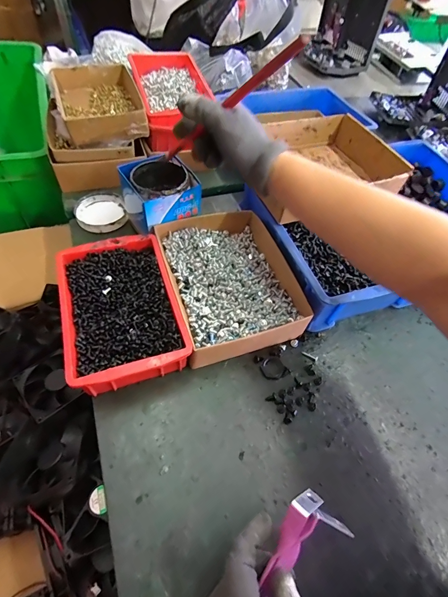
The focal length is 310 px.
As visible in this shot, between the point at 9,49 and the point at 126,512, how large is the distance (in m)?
1.176

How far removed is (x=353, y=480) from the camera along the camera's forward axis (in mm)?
339

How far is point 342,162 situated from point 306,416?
0.425 meters

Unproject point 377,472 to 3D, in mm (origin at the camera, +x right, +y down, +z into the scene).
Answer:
(171, 194, 345)

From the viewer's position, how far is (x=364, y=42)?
1.009 metres

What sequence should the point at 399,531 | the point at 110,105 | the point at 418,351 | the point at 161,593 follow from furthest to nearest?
the point at 110,105, the point at 418,351, the point at 399,531, the point at 161,593

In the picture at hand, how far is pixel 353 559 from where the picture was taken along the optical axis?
304 mm

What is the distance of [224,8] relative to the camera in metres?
0.719

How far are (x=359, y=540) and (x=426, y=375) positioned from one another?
0.731ft

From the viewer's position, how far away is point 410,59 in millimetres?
1038

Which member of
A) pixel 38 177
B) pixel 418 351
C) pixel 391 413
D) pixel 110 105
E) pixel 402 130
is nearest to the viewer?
pixel 391 413

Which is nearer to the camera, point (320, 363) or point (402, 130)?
point (320, 363)

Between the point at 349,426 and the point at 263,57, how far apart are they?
892 mm

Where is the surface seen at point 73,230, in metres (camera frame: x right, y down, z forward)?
(-0.250, -0.113, 0.514)

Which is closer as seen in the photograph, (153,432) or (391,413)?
(153,432)

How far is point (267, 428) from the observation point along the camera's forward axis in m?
0.362

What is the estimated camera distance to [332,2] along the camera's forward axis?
0.998m

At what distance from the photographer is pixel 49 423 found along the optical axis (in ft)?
1.358

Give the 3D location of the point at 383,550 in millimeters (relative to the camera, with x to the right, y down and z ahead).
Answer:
(158, 250, 307)

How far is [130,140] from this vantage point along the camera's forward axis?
54.2cm

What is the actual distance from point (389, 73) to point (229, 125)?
3.524ft

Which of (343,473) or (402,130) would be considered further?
(402,130)

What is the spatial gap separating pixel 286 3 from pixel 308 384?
823mm
